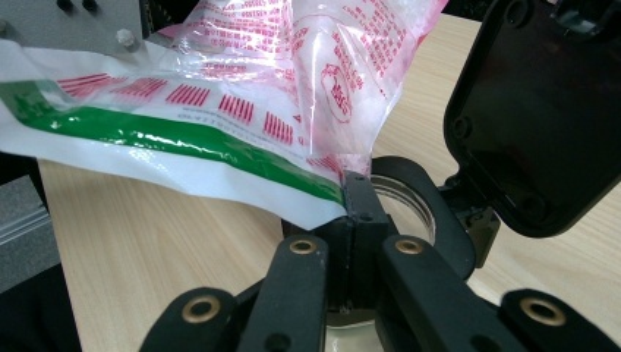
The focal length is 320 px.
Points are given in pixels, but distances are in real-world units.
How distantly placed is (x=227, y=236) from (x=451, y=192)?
0.16 meters

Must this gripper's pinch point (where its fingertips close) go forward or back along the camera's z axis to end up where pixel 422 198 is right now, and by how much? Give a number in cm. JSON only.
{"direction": "forward", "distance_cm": 3.3}

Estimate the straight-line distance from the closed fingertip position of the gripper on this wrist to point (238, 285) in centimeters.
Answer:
13.1

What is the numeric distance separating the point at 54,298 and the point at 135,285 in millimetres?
232

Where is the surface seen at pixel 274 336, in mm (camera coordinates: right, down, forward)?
(-5, 25, 49)

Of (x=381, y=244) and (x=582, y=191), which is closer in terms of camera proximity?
(x=381, y=244)

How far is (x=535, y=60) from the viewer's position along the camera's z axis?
107mm

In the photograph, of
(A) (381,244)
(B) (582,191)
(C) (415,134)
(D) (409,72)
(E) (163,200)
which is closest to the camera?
(A) (381,244)

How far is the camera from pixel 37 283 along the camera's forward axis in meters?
0.39

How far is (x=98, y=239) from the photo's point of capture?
25.0 centimetres

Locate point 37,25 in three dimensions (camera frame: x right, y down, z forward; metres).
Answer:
(-0.087, -0.048, 0.101)

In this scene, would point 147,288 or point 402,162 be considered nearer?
point 402,162

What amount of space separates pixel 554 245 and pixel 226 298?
0.23 metres

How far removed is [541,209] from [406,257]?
0.07m

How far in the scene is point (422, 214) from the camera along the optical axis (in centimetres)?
14.7

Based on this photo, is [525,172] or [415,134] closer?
[525,172]

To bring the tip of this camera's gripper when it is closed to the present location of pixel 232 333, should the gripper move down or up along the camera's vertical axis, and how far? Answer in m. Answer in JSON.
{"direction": "down", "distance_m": 0.021}

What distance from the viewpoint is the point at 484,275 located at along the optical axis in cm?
20.0

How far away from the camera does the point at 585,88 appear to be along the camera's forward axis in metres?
0.09

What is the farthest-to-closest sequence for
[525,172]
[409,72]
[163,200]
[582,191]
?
[409,72]
[163,200]
[525,172]
[582,191]

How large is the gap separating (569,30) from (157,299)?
0.804 ft

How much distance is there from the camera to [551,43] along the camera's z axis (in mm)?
100

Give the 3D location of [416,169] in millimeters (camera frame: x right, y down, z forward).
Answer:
(53, -3, 157)

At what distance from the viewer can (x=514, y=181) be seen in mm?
120

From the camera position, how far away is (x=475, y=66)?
0.439 feet

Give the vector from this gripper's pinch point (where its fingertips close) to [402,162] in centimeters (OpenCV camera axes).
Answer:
(3.8, -1.3, 5.0)

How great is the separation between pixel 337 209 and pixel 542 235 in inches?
2.97
